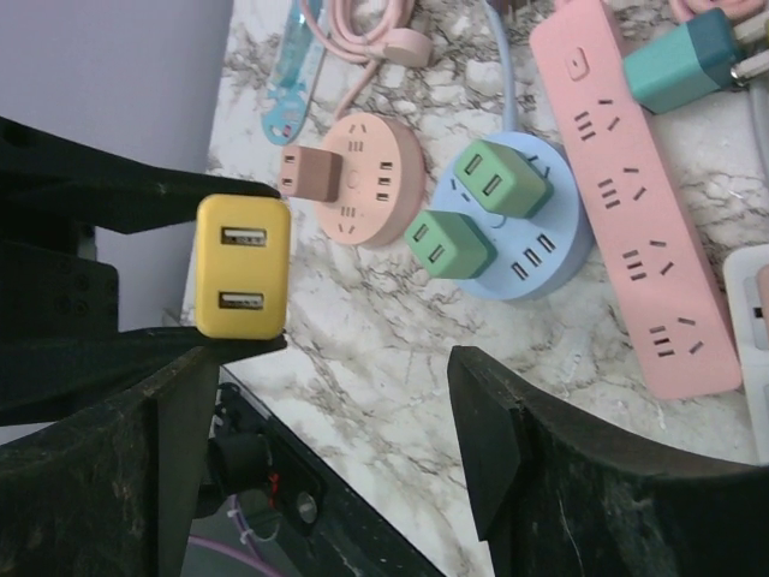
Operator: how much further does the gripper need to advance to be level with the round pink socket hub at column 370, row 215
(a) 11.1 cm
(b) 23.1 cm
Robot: b
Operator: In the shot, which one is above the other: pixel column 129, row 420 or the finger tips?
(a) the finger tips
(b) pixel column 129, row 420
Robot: a
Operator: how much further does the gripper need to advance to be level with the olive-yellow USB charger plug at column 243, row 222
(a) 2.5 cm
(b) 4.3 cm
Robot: a
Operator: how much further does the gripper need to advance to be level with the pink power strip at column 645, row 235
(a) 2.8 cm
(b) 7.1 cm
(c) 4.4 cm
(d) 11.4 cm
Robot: d
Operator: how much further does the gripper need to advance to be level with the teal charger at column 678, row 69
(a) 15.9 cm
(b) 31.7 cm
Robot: a
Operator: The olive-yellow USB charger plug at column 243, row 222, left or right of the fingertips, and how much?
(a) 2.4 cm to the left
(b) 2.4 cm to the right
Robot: a
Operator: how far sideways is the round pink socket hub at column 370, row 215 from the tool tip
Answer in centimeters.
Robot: 1.9 cm to the right
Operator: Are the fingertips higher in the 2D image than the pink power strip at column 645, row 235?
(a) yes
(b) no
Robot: b
